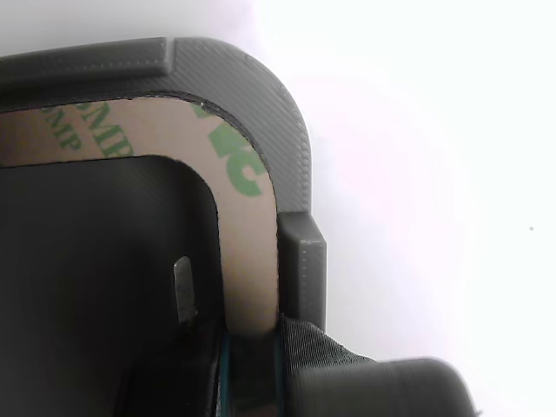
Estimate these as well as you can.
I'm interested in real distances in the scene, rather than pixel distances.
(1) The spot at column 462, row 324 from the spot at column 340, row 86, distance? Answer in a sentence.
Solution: I get 107 millimeters.
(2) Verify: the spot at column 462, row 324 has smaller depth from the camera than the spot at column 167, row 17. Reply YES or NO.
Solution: NO.
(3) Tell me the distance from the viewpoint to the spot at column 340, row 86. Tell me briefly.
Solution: Depth: 196 millimeters.
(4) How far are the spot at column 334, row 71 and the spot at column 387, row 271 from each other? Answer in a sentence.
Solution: That's roughly 75 millimeters.
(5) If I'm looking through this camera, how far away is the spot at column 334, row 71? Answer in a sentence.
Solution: I'd say 194 millimeters.
